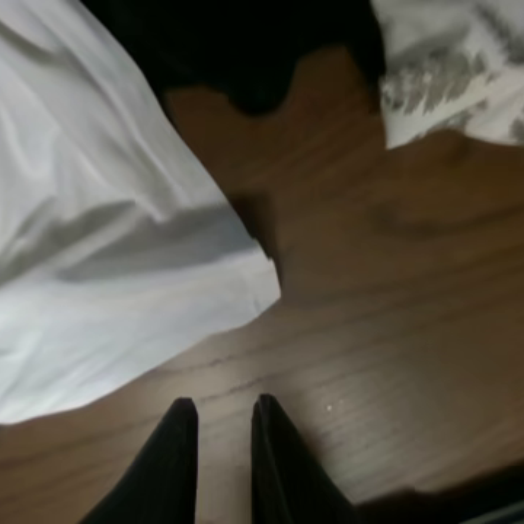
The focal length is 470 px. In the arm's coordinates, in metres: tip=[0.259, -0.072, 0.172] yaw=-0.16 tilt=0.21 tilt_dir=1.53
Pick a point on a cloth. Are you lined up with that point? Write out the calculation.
Cloth: pixel (13, 252)
Going straight down, the gripper lands at: (233, 265)
Gap right in the picture ≈ -0.131 m
Gap up in the picture ≈ -0.003 m
Picture right, in the arm's axes = (cos(yaw), sin(yaw)) = (cos(-0.16), sin(-0.16)) = (0.987, -0.159)
Picture up, in the arm's axes = (-sin(yaw), cos(yaw)) = (0.159, 0.987)
Move = gap right × picture right + gap up × picture up = -0.131 × (0.987, -0.159) + (-0.003) × (0.159, 0.987) = (-0.130, 0.018) m
Target = tip + move = (0.259, -0.072) + (-0.130, 0.018) = (0.129, -0.054) m
Distance to move = √((-0.130)² + 0.018²) = 0.131 m
Lined up (within 0.02 m)? 0.131 ≥ 0.02, so no
